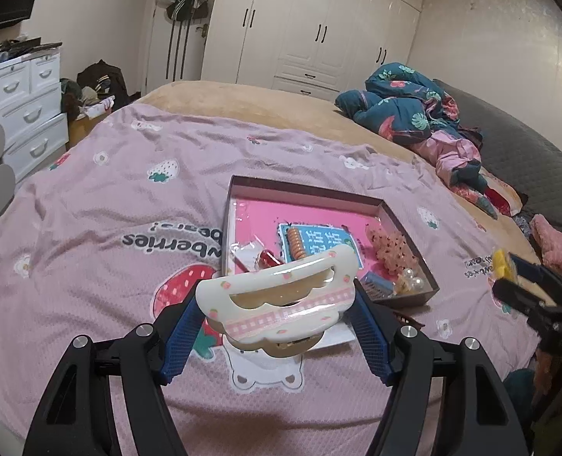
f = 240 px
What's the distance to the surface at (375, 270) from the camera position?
0.343 m

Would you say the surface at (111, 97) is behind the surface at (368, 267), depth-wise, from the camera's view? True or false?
True

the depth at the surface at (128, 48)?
1.754 m

